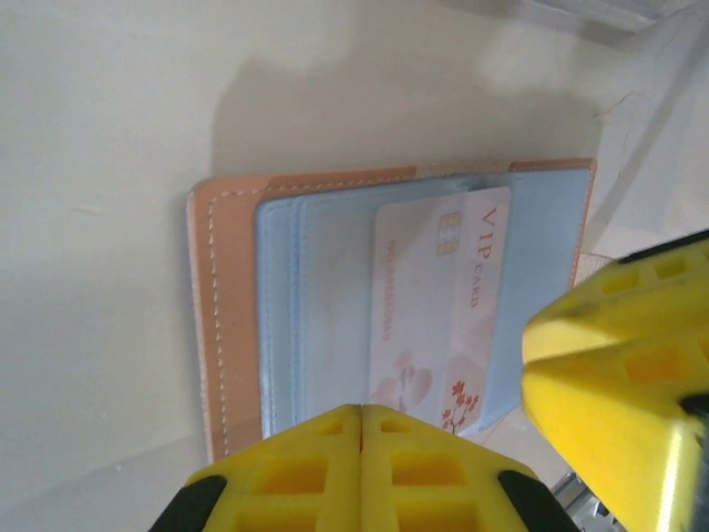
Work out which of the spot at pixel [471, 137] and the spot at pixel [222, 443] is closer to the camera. the spot at pixel [222, 443]
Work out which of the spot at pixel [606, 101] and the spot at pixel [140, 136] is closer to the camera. the spot at pixel [140, 136]
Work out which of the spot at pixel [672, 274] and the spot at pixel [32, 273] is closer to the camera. the spot at pixel [32, 273]
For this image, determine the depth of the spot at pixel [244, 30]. 3.1 in
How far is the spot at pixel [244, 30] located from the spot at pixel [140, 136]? 1.1 in
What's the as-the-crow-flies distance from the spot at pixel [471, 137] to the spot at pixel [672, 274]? 2.5 in
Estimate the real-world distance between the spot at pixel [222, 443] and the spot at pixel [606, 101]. 7.3 in
